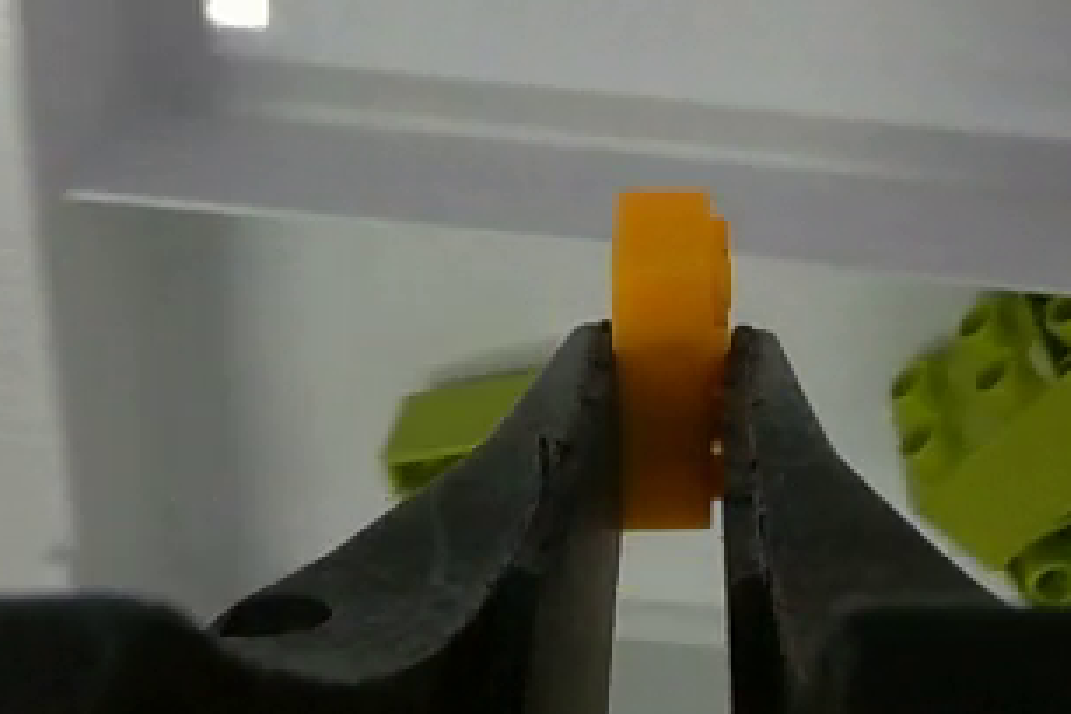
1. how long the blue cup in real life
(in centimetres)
Blue cup not visible.
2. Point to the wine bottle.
Wine bottle not visible.
